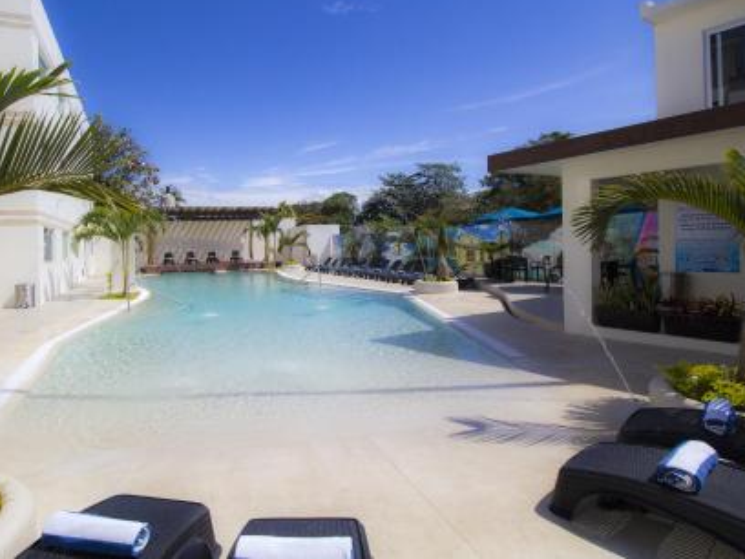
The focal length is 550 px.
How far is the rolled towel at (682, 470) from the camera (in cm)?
311.9
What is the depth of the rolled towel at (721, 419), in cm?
384.2
